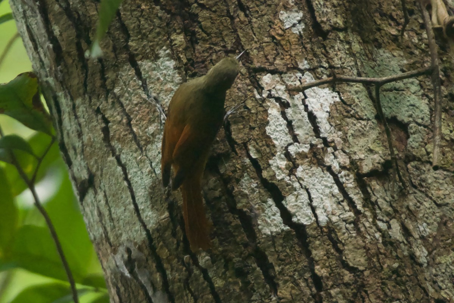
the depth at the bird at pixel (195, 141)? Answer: 50.8 cm
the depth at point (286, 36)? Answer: 51.8 cm
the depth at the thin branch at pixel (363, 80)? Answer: 45.9 cm
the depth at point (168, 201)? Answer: 50.0 cm
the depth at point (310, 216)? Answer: 47.1 cm
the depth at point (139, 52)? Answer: 52.2 cm
